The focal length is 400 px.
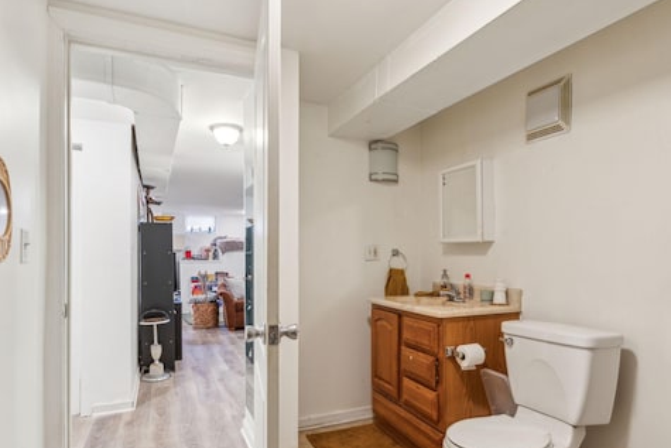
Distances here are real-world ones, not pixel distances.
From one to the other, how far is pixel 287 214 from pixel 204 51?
35.4 inches

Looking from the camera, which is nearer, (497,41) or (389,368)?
(497,41)

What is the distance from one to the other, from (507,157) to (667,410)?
146 centimetres

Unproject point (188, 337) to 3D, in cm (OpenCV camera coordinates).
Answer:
(-241, 187, 652)

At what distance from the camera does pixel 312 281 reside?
2.83 meters

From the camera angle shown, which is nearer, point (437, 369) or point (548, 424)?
point (548, 424)

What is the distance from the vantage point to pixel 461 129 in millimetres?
2813

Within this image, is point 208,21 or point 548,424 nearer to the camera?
point 548,424

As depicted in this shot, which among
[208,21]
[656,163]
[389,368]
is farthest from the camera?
[389,368]

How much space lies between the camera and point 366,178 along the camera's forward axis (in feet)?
10.0

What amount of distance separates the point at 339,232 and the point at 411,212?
62 cm

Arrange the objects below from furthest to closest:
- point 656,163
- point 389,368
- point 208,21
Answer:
point 389,368 > point 208,21 > point 656,163

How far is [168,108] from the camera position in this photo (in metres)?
2.83

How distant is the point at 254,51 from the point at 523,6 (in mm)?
1295

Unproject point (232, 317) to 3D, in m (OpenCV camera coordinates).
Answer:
(-1.76, 1.62, 6.82)

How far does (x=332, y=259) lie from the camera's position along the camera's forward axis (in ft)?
9.54

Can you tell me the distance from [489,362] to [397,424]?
73 cm

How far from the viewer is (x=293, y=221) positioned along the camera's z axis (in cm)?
215

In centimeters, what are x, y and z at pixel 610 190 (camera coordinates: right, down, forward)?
(126, -15, 184)

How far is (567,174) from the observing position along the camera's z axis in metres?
2.05

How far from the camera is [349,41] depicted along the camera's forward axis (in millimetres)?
2178

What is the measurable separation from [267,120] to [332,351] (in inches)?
80.3

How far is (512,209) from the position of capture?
2.37 meters
